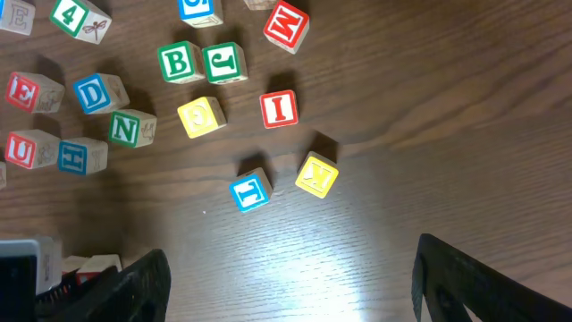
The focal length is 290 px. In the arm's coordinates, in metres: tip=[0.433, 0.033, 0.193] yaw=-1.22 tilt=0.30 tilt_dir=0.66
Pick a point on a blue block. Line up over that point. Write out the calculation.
Blue block: pixel (248, 193)
Going straight down, the gripper lands at: (302, 172)
Gap right in the image: about -0.051 m
Gap up in the image: about -0.022 m
Image right, in the arm's axes = (cos(yaw), sin(yaw)) = (cos(-1.22), sin(-1.22)) = (0.344, -0.939)
Image up, in the arm's axes = (-sin(yaw), cos(yaw)) = (0.939, 0.344)
Move = gap right * image right + gap up * image up = -0.051 * (0.344, -0.939) + (-0.022) * (0.939, 0.344) = (-0.038, 0.040) m
Target = tip + move = (0.433, 0.033) + (-0.038, 0.040) = (0.395, 0.073) m
Length of the move = sqrt((-0.038)^2 + 0.040^2) = 0.055 m
Already lined up (within 0.02 m)? 0.055 >= 0.02, so no
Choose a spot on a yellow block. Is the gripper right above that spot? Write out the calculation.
Yellow block: pixel (318, 173)
Going straight down, the gripper lands at: (302, 172)
Gap right in the image: about 0.015 m
Gap up in the image: about -0.001 m
Image right, in the arm's axes = (cos(yaw), sin(yaw)) = (cos(-1.22), sin(-1.22)) = (0.344, -0.939)
Image up, in the arm's axes = (-sin(yaw), cos(yaw)) = (0.939, 0.344)
Move = gap right * image right + gap up * image up = 0.015 * (0.344, -0.939) + (-0.001) * (0.939, 0.344) = (0.004, -0.014) m
Target = tip + move = (0.433, 0.033) + (0.004, -0.014) = (0.437, 0.019) m
Length of the move = sqrt(0.004^2 + (-0.014)^2) = 0.015 m
Lined up (within 0.02 m)? 0.015 < 0.02, so yes
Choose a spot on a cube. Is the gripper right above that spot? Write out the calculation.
Cube: pixel (287, 28)
Going straight down, the gripper lands at: (302, 172)
Gap right in the image: about -0.014 m
Gap up in the image: about 0.123 m
Image right, in the arm's axes = (cos(yaw), sin(yaw)) = (cos(-1.22), sin(-1.22)) = (0.344, -0.939)
Image up, in the arm's axes = (-sin(yaw), cos(yaw)) = (0.939, 0.344)
Move = gap right * image right + gap up * image up = -0.014 * (0.344, -0.939) + 0.123 * (0.939, 0.344) = (0.111, 0.055) m
Target = tip + move = (0.433, 0.033) + (0.111, 0.055) = (0.544, 0.088) m
Length of the move = sqrt(0.111^2 + 0.055^2) = 0.124 m
Lined up (within 0.02 m)? 0.124 >= 0.02, so no
